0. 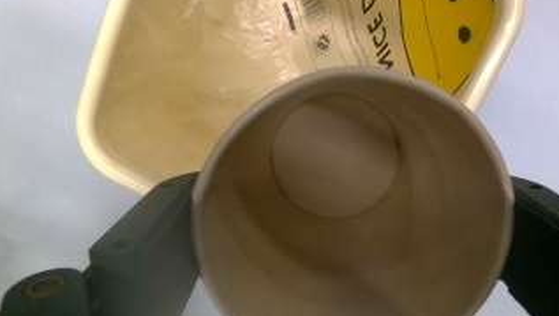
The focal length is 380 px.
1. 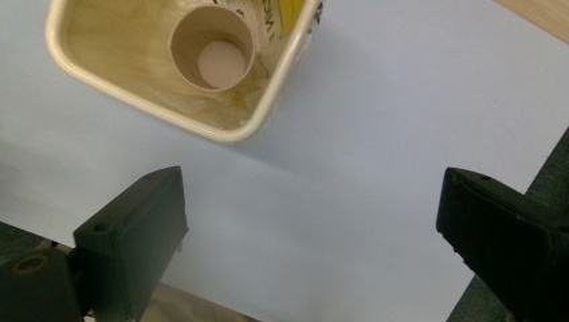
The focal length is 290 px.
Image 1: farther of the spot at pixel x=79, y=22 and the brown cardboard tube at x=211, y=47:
brown cardboard tube at x=211, y=47
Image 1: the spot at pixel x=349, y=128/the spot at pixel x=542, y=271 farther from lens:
spot at pixel x=349, y=128
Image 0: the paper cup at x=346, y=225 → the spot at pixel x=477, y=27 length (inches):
4
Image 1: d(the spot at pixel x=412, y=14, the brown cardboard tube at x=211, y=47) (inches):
9
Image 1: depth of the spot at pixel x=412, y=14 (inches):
13
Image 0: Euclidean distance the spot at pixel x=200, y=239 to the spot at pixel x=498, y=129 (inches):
12
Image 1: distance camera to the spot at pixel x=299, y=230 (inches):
15
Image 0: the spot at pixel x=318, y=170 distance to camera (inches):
7
